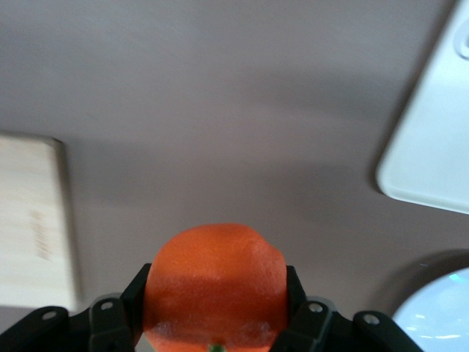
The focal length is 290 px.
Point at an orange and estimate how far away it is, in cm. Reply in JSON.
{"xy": [215, 289], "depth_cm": 12.3}
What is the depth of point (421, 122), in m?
0.30
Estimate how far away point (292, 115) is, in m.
0.30
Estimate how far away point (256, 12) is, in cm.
25.8
